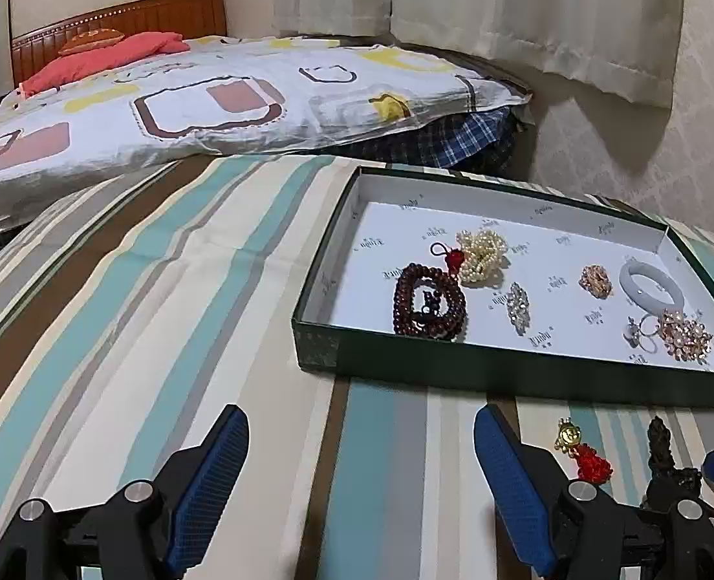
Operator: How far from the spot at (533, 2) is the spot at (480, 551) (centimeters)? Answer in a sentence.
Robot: In the real scene, the spot at (480, 551) and the spot at (533, 2) are separated by 105 centimeters, point to point.
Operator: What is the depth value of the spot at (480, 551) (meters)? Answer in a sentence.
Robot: The estimated depth of the spot at (480, 551) from the camera is 0.13 meters.
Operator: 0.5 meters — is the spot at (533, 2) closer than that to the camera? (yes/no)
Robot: No.
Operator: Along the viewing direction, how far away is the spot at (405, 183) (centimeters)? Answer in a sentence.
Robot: The range from the camera to the spot at (405, 183) is 35 centimeters.
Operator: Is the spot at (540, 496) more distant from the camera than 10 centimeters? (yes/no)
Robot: No.
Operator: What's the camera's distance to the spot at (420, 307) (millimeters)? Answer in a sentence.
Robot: The camera is separated from the spot at (420, 307) by 253 millimeters.
